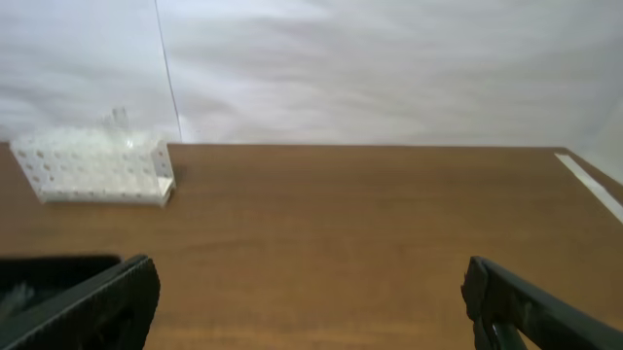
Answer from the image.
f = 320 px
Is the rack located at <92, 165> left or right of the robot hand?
Left
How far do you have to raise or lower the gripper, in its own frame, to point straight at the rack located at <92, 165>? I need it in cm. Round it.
Down 11 cm
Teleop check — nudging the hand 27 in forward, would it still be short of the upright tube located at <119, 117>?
No
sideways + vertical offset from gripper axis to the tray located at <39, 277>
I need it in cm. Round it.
Left 28 cm, down 17 cm
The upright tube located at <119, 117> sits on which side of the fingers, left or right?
Left
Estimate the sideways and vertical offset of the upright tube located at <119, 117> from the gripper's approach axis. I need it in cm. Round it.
Left 26 cm, down 6 cm
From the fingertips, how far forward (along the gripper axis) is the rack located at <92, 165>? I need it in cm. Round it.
30 cm
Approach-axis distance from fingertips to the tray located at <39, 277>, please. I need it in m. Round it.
0.16 m
